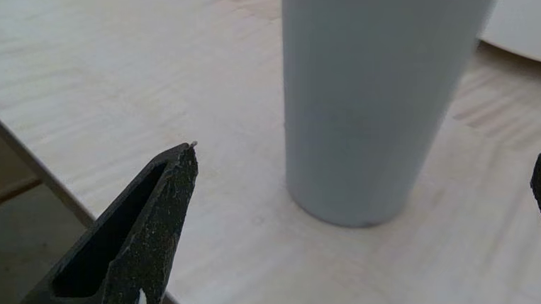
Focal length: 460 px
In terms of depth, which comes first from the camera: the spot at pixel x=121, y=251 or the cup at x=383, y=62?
the spot at pixel x=121, y=251
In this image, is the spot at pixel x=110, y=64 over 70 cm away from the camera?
no
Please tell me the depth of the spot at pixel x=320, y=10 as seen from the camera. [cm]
about 14.7 cm
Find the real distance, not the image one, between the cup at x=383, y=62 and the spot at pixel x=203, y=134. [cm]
about 12.6 cm
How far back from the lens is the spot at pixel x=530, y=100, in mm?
about 290 mm
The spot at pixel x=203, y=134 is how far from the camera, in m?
about 0.251 m
